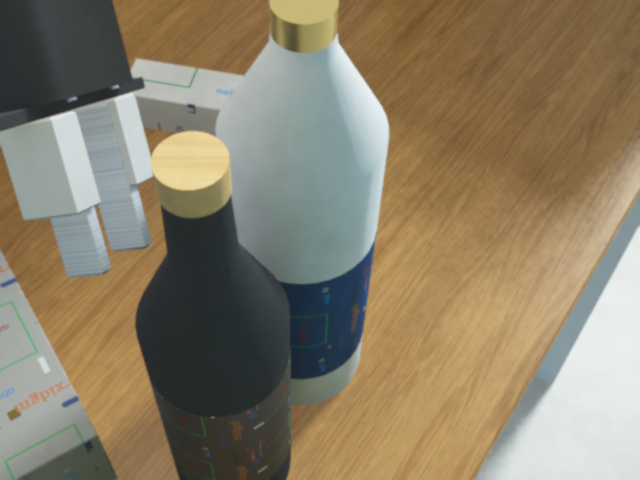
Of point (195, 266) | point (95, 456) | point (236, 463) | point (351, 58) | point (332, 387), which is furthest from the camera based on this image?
point (351, 58)

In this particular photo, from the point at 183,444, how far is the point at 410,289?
24.7 centimetres

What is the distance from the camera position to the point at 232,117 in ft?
1.353

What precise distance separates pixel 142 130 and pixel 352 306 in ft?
0.560

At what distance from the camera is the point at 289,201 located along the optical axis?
0.410 metres

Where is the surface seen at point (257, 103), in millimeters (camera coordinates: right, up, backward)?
(-29, 64, -395)

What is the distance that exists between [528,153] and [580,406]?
855 millimetres

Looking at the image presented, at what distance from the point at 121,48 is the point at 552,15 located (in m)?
0.573

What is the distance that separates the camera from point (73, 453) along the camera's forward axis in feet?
1.645

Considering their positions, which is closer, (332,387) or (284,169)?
(284,169)

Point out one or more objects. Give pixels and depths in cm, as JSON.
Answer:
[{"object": "bottle", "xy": [309, 186], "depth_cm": 40.4}]

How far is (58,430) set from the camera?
50.3 cm

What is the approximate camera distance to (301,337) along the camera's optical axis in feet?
1.692

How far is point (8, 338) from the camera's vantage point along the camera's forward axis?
53.8cm

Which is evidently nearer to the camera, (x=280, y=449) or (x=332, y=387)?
(x=280, y=449)

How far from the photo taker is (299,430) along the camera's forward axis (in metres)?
0.582

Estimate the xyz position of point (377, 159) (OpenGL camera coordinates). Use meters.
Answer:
(0.028, 0.040, -0.418)

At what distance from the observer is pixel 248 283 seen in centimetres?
38.3
